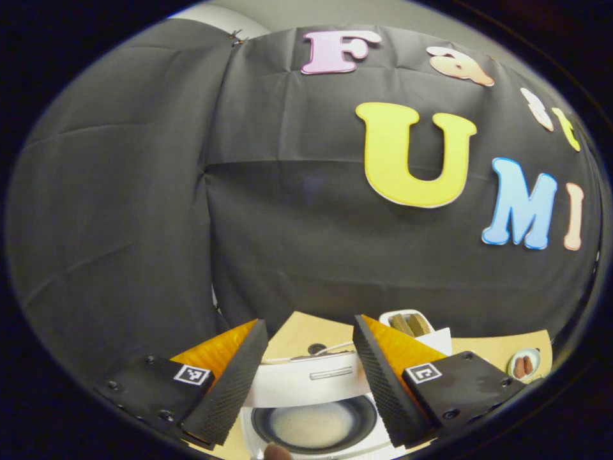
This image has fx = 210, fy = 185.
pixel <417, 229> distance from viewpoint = 45.9 cm
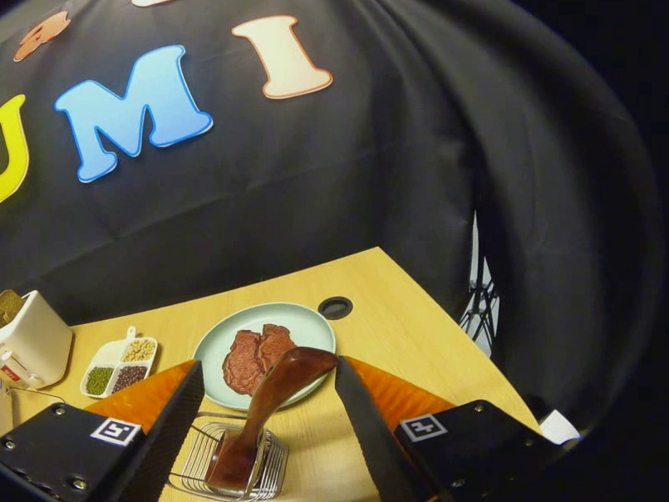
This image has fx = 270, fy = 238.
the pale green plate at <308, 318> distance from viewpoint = 36.1 cm
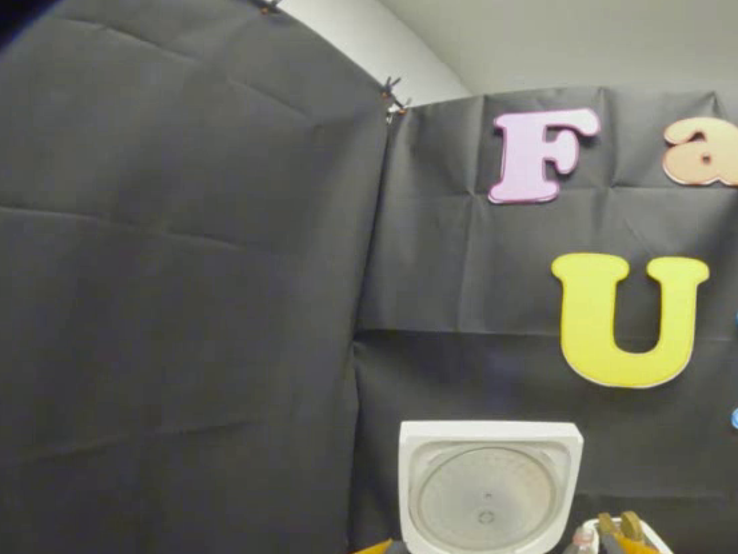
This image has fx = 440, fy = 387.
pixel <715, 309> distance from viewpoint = 68.4 cm
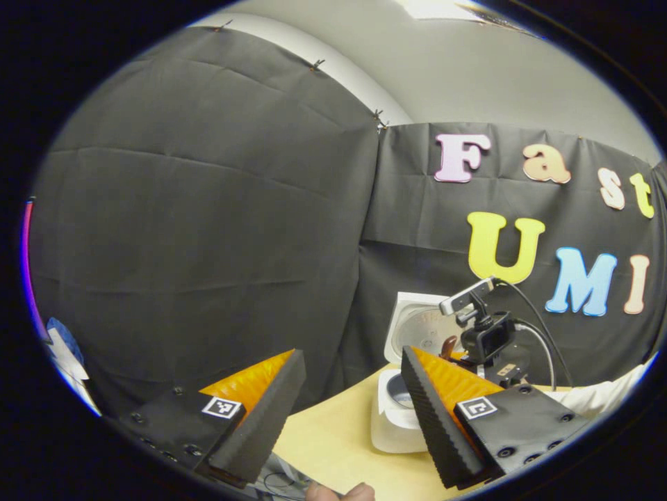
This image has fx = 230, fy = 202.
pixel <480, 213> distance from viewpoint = 82.1 cm
